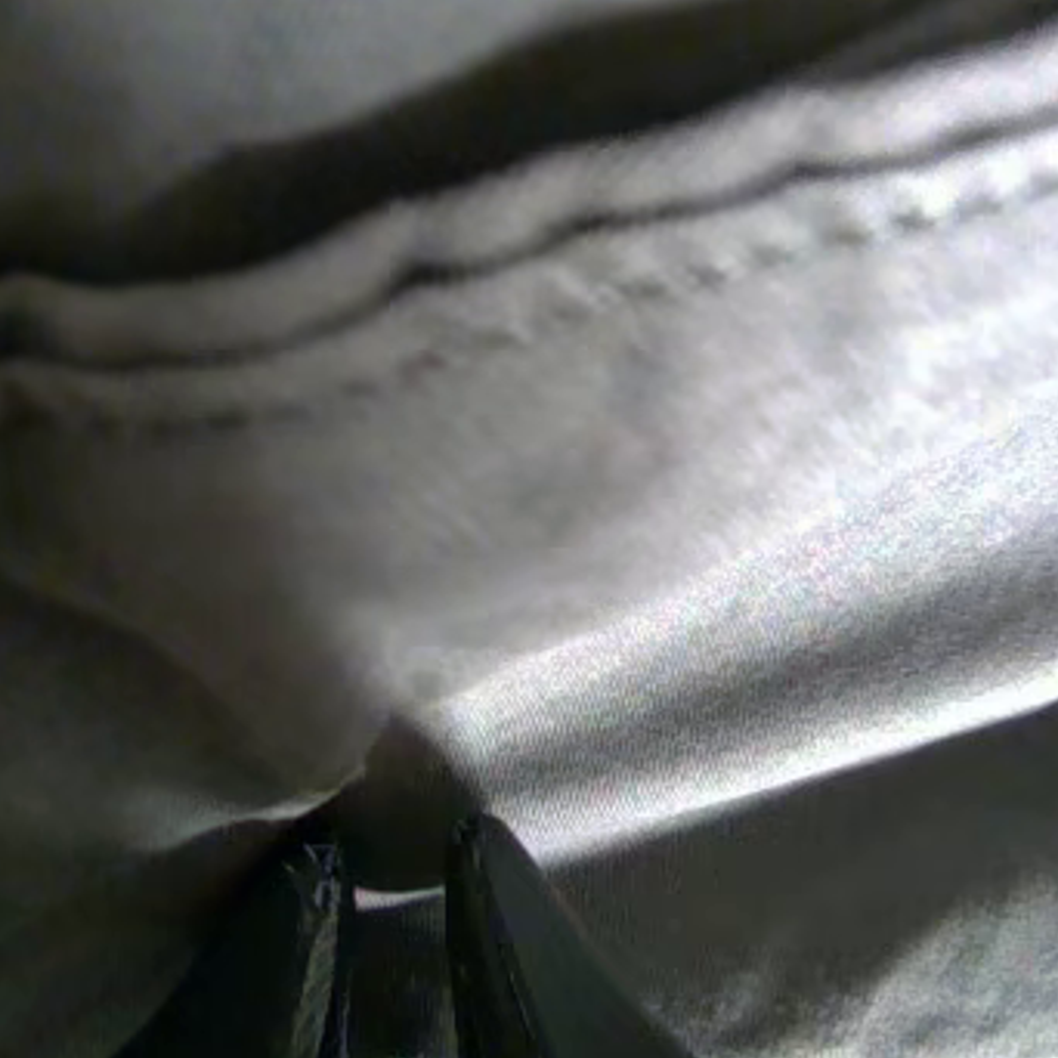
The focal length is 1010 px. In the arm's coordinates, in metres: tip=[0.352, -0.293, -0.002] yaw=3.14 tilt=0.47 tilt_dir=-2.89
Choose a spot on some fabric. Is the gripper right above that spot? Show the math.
Fabric: pixel (660, 499)
Spot straight below the gripper: (359, 828)
Error right in the picture: about 0.031 m
Error up in the picture: about 0.031 m
Picture right, in the arm's axes = (cos(yaw), sin(yaw)) = (cos(3.14), sin(3.14)) = (-1.000, 0.002)
Picture up, in the arm's axes = (-sin(yaw), cos(yaw)) = (-0.002, -1.000)
Move = error right * picture right + error up * picture up = 0.031 * (-1.000, 0.002) + 0.031 * (-0.002, -1.000) = (-0.031, -0.031) m
Goal = tip + move = (0.352, -0.293) + (-0.031, -0.031) = (0.321, -0.324) m
Distance to move = sqrt((-0.031)^2 + (-0.031)^2) = 0.044 m
Lined up (within 0.02 m)? 0.044 >= 0.02, so no
